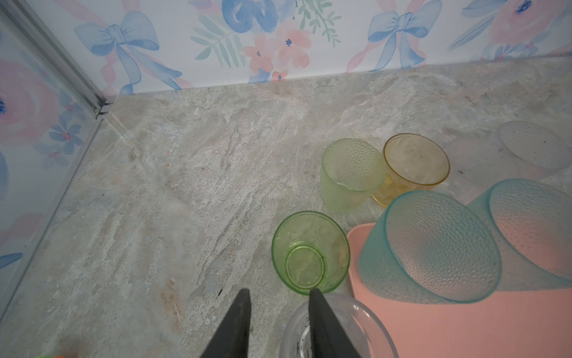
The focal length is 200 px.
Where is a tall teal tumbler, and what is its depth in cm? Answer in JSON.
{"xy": [402, 272], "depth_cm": 14.1}
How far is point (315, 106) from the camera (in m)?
0.407
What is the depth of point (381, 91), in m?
0.424
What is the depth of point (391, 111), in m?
0.393
